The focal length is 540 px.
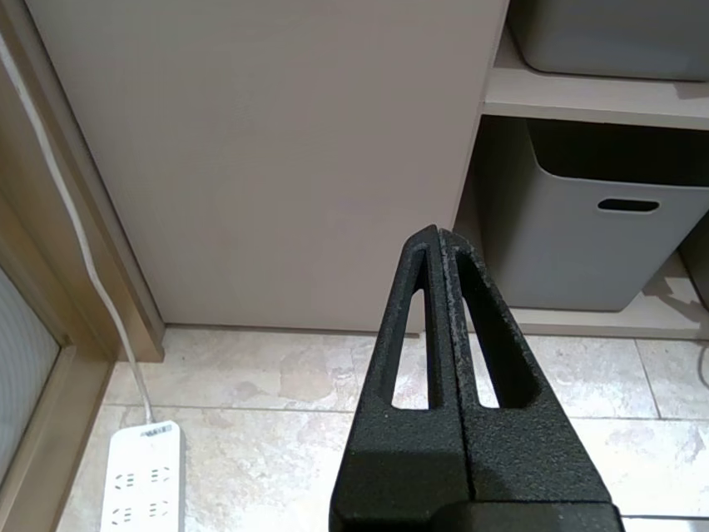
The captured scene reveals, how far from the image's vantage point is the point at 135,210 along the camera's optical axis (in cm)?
67.9

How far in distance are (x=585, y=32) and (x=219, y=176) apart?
425 mm

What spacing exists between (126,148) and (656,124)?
575 mm

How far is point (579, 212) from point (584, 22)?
24.5 cm

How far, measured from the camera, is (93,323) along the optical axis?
2.595 ft

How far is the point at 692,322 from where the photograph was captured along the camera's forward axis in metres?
0.889

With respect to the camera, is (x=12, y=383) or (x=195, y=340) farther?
(x=195, y=340)

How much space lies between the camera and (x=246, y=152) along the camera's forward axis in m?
0.604

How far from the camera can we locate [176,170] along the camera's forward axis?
24.66 inches

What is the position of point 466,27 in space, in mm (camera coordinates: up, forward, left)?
(212, 479, -98)

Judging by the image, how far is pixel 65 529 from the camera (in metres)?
0.731

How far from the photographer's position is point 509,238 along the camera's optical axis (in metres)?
0.796

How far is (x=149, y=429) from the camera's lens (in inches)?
30.81

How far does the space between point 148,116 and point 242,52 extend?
0.130m

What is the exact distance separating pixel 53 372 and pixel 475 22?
67.1cm

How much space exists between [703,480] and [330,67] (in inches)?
30.39

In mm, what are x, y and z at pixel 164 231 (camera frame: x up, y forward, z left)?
(45, 710, 242)

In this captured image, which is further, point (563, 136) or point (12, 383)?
point (563, 136)

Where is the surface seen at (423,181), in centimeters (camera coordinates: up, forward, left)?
(9.8, 63.1, -7.9)

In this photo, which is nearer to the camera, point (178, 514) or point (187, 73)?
point (187, 73)

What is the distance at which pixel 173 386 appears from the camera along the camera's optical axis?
0.855 meters
